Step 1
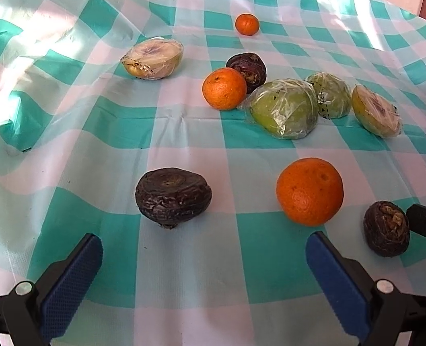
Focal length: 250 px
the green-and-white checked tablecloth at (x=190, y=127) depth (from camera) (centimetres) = 19.8
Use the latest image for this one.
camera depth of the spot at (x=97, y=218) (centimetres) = 13.1
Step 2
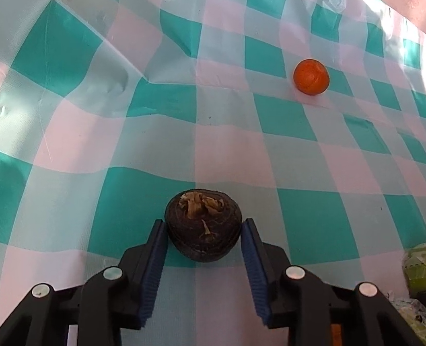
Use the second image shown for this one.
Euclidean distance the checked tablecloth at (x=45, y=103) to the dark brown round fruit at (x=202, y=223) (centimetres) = 13.2
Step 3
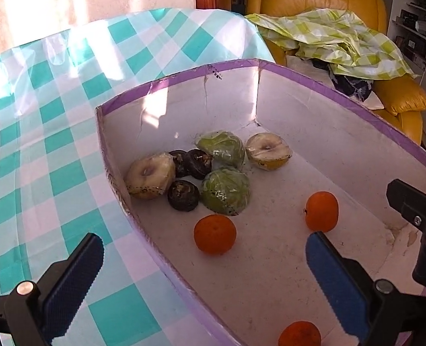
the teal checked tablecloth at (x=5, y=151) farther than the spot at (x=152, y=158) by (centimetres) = 7.0
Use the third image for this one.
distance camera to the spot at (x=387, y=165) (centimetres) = 23.2
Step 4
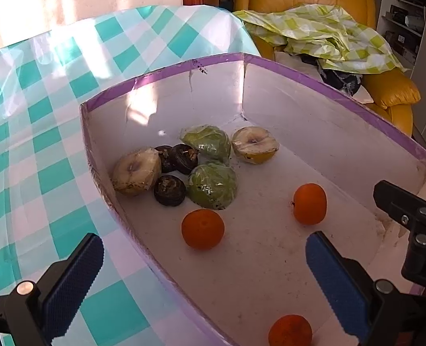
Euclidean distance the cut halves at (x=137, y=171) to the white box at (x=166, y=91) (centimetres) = 11.0
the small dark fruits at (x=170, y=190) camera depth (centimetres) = 27.1
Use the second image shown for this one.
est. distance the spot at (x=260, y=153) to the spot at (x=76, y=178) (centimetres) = 13.1
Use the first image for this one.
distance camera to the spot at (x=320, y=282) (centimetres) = 9.4
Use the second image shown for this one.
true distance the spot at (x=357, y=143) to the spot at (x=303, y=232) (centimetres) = 14.1
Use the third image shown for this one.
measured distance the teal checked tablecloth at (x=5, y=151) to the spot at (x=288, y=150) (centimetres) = 51.0
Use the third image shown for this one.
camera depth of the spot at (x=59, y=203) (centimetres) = 28.4
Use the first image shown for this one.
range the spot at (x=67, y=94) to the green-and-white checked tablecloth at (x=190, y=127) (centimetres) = 14.8
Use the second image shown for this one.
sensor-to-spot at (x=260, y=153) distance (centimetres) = 18.5
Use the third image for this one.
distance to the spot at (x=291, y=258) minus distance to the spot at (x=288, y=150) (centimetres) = -7.4
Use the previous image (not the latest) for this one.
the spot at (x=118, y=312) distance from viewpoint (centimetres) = 19.7
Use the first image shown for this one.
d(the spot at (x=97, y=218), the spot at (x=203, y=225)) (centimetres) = 6.2
